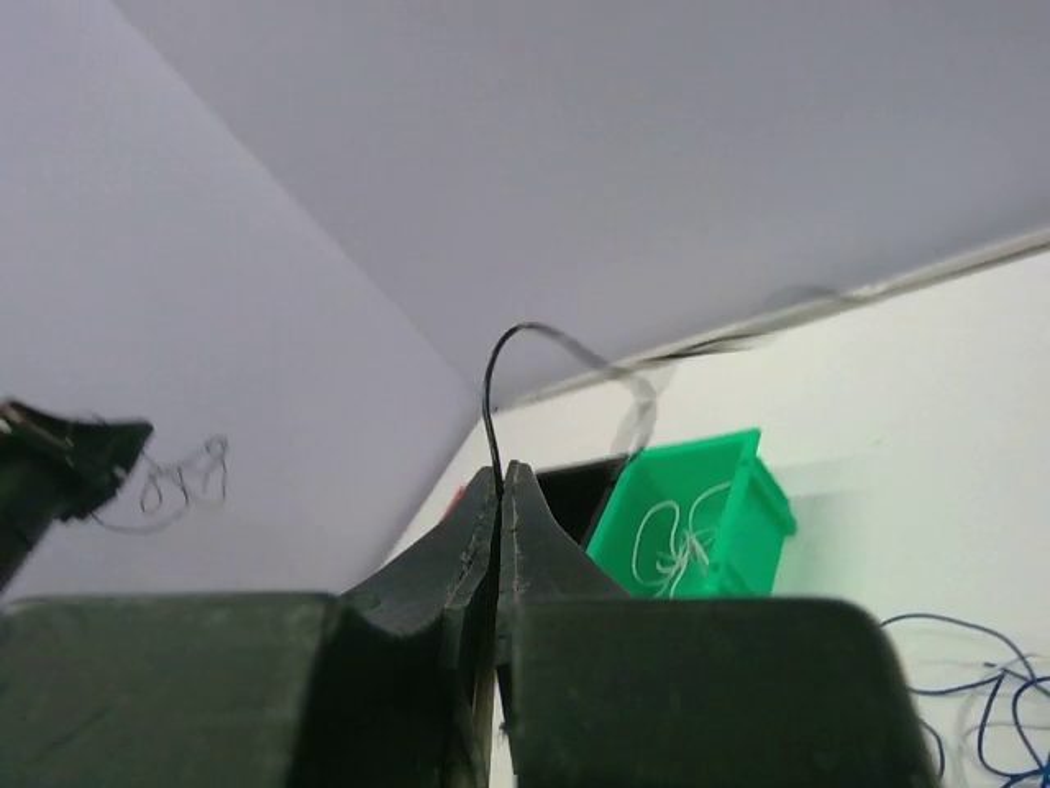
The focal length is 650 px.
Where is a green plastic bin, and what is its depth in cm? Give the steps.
Pixel: (694, 524)
Edge pixels: (601, 517), (790, 511)
Size in the image = √((790 - 601)² + (517 - 511)²) = 189 px
Physical size ≈ 13.9 cm
Distance from the camera = focal length × physical size / size in the image = 650 × 13.9 / 189 = 47.8 cm
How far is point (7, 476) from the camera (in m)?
0.442
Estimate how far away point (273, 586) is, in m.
0.811
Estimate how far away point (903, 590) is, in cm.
39.3
